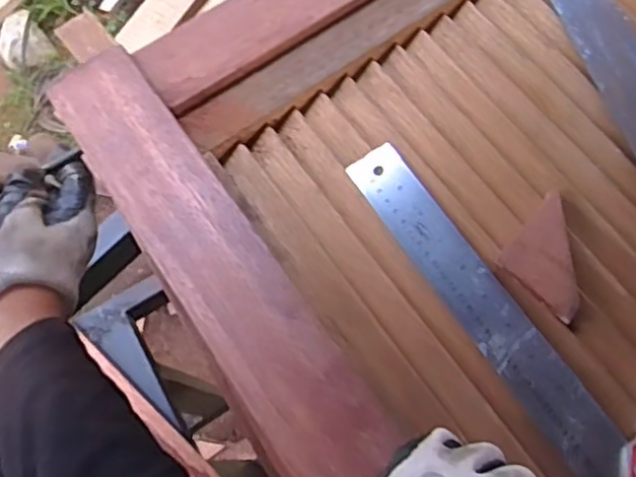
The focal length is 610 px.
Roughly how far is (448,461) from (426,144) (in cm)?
23.1

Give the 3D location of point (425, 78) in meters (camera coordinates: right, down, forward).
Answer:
(0.089, -0.132, 0.485)

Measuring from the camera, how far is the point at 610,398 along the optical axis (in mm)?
385

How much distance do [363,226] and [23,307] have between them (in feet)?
0.740

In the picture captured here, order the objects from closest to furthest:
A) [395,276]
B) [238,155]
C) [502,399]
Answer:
[502,399] → [395,276] → [238,155]

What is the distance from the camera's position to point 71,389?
1.277 ft

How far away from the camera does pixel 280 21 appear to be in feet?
1.582

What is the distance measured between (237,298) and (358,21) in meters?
0.246

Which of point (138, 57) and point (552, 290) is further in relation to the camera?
point (138, 57)

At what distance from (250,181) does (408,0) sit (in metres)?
0.200

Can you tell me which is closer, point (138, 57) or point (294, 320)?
point (294, 320)

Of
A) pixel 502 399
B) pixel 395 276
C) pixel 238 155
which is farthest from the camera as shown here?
pixel 238 155

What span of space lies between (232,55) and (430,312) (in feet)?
0.820

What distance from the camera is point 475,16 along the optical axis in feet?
1.616

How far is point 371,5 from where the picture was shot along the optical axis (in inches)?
19.37

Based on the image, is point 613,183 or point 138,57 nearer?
point 613,183

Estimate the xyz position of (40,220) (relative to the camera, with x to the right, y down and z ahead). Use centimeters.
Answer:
(-18.2, -1.4, 43.6)

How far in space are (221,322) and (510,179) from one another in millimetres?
228

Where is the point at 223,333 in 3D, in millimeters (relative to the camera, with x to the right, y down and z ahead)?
(-57, 59, 405)

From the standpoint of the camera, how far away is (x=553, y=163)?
1.429 ft

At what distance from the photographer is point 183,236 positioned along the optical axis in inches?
16.75

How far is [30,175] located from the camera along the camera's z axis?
0.460 meters

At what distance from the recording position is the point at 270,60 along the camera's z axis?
485 millimetres
